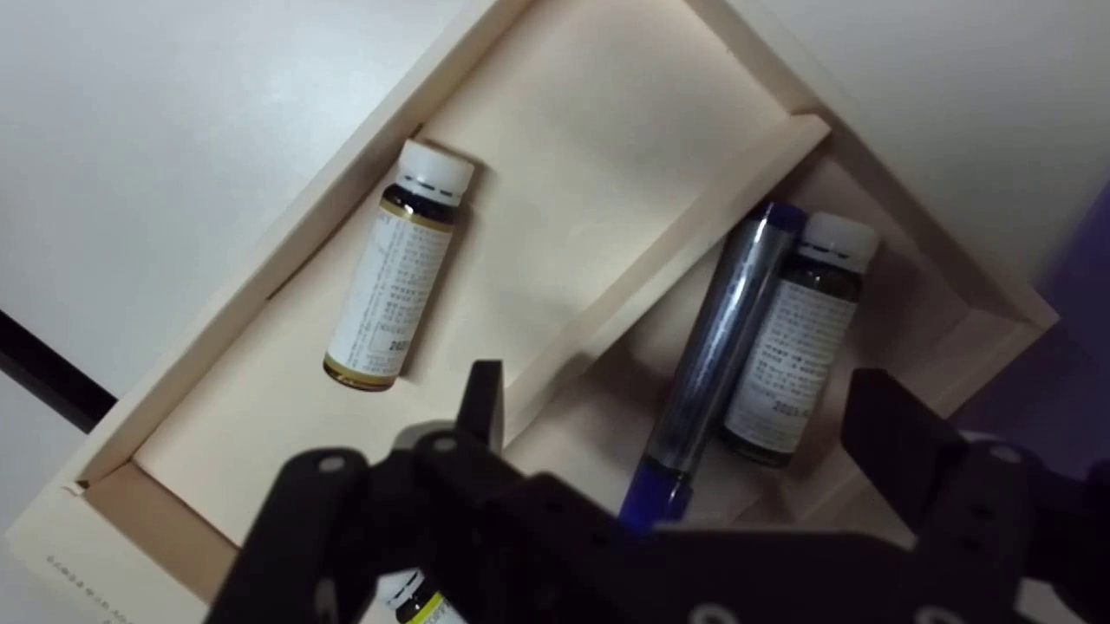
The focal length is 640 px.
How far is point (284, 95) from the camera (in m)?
0.205
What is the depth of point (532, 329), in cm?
21.4
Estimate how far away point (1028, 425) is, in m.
0.212
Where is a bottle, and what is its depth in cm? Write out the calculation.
Location: (414, 222)
Opposite edges: (355, 387), (439, 151)
Span in pixels = √((439 - 355)² + (387 - 151)²) = 251 px
Actual span ≈ 7.7 cm
Depth = focal length · actual span / span in pixels = 640 · 7.7 / 251 = 19.6 cm
